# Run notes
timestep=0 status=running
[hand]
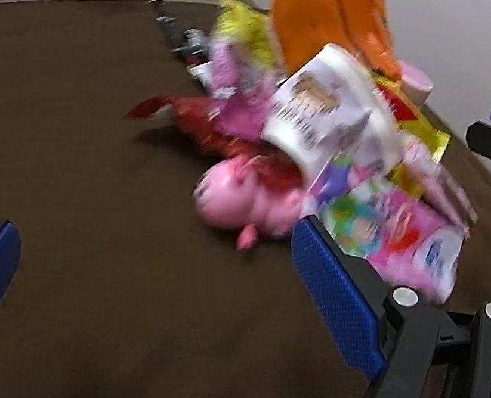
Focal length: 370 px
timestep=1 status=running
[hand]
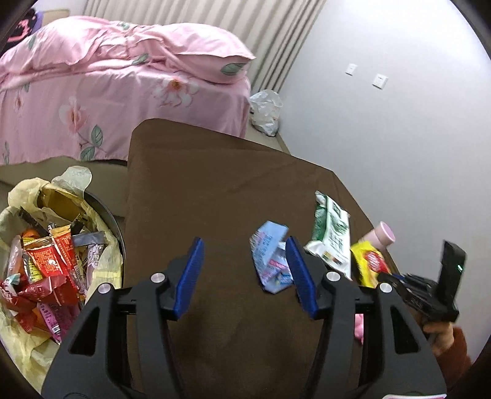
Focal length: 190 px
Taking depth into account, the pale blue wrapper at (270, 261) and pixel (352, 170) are 1006 millimeters apart.
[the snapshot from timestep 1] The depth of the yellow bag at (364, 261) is 238 millimeters.
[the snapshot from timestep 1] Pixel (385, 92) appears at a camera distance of 701 millimeters.
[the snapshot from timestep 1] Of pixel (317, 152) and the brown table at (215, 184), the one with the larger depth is pixel (317, 152).
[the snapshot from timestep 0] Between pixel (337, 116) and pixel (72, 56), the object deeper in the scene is pixel (72, 56).
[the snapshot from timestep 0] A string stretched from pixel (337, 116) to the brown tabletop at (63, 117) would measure 188 millimeters.
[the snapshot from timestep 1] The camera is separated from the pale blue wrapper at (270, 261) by 171 millimeters.
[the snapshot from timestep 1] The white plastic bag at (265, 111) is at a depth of 1699 millimeters.
